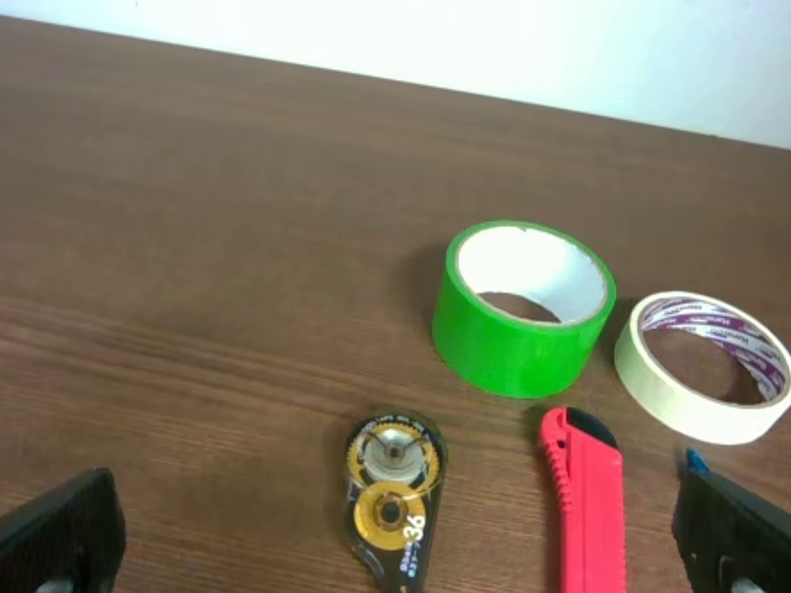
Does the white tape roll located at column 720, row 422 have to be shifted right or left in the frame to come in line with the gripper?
left
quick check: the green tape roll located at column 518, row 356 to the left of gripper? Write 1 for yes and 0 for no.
0
